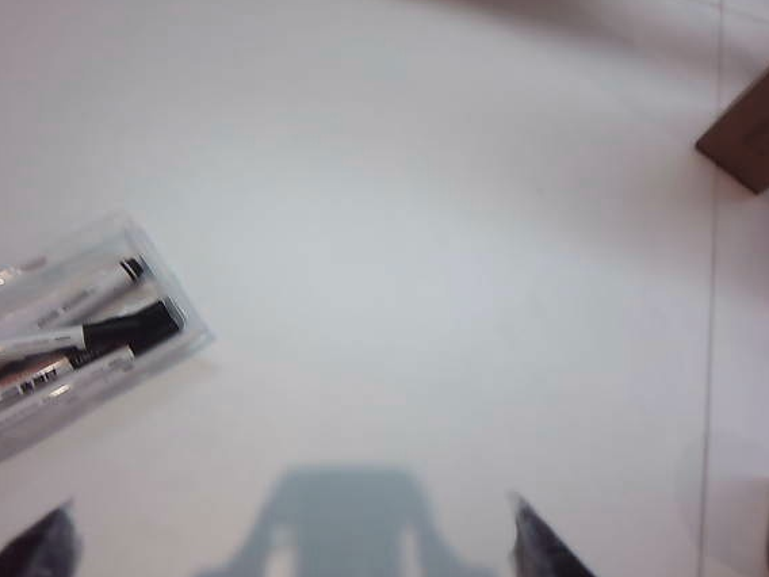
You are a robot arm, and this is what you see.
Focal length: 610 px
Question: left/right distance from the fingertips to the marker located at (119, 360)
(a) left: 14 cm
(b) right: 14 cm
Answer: (a) left: 14 cm

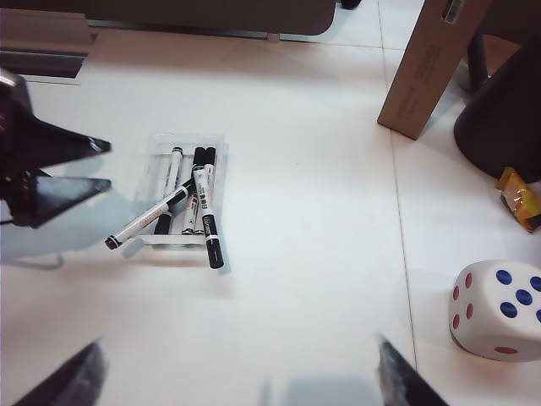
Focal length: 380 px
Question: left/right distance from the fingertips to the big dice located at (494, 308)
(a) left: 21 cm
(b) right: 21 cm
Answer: (b) right: 21 cm

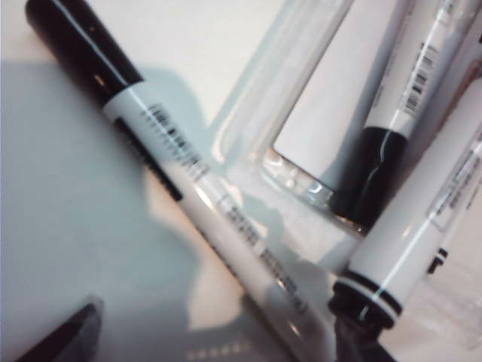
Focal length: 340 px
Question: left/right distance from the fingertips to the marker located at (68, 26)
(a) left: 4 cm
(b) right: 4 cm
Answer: (a) left: 4 cm

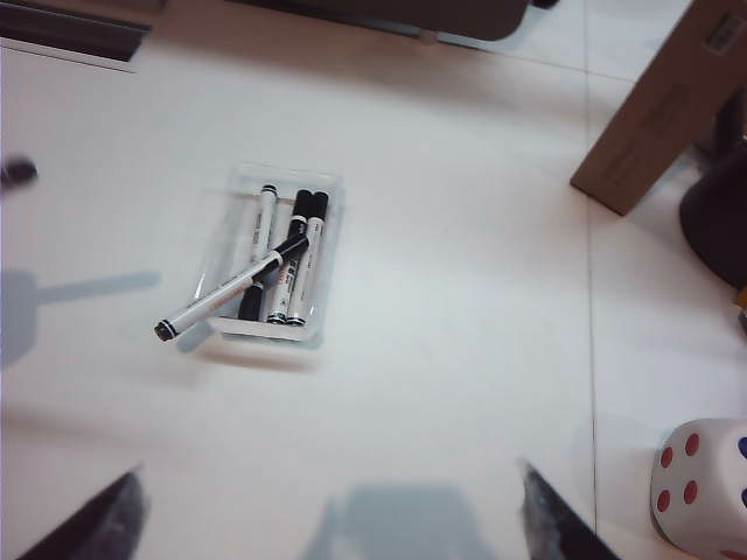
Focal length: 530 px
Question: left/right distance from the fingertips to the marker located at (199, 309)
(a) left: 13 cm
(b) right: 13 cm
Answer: (a) left: 13 cm

